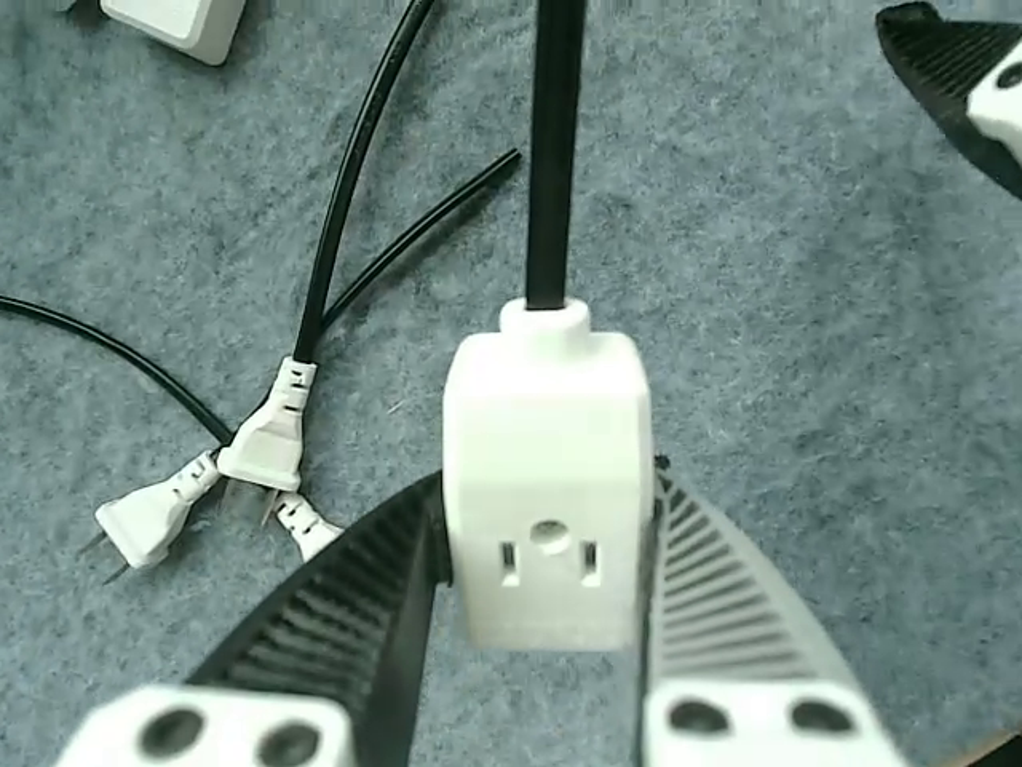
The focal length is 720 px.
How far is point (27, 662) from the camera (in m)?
0.246
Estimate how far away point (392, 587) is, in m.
0.097
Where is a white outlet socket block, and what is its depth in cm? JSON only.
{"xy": [546, 464], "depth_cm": 10.9}
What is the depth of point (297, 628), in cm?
8.9
